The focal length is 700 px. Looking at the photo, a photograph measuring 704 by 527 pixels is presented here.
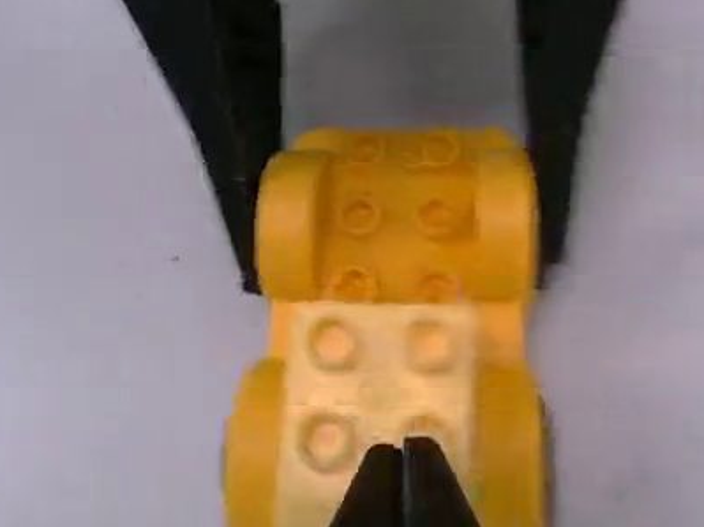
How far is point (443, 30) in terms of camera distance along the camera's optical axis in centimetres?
20.1

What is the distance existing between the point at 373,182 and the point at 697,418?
87mm

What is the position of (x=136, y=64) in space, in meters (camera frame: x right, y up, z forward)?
(-0.066, 0.061, 0.214)

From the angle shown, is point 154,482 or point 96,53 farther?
point 96,53

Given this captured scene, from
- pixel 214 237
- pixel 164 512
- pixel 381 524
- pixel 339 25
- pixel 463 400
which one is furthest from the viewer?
pixel 339 25

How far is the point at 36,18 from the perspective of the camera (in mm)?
230

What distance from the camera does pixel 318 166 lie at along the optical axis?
13.8cm

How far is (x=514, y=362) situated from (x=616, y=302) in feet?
0.139

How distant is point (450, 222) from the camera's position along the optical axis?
5.39 inches

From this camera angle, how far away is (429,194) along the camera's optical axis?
140 millimetres

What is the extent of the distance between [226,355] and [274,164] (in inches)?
2.12

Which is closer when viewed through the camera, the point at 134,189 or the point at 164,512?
the point at 164,512

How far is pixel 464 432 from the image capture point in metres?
0.116

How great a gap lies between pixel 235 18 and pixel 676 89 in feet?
0.389

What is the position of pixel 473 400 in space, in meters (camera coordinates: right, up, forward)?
(0.021, -0.024, 0.119)

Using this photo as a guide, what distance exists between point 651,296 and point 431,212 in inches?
2.41

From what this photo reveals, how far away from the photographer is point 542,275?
0.542ft

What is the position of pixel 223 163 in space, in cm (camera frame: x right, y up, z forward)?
(-2.6, 2.1, 14.3)

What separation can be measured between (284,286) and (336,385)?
0.025 m

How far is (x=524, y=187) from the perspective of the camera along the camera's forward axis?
0.430 ft

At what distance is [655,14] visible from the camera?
0.628ft

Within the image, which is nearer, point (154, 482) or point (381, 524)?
point (381, 524)

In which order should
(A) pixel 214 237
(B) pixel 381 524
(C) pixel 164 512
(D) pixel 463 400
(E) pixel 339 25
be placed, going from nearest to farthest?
(B) pixel 381 524 < (D) pixel 463 400 < (C) pixel 164 512 < (A) pixel 214 237 < (E) pixel 339 25
